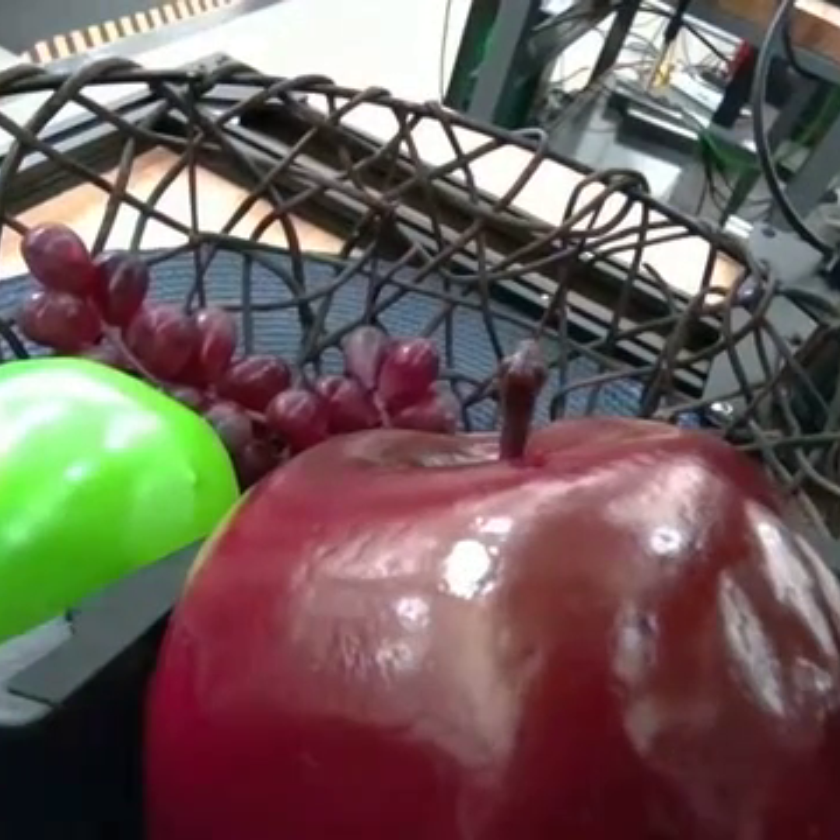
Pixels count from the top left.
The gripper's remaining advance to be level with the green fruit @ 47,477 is 0.043 m.
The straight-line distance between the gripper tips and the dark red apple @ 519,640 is 0.050 m.
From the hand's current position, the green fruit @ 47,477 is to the left.
